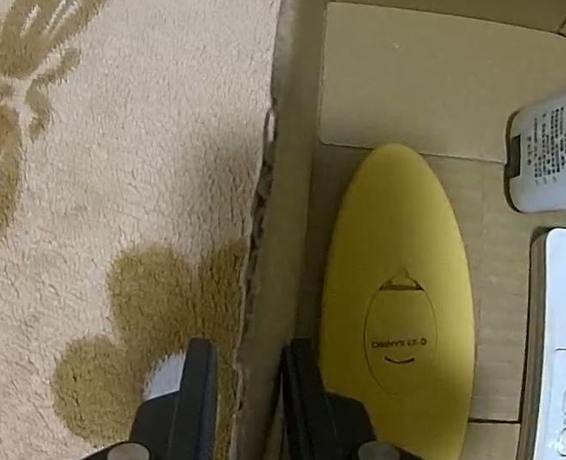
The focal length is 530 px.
estimated 3D distance, the yellow oval remote near (396, 313) to the point at (501, 161): 8 cm
pixel of the beige blanket: (51, 176)
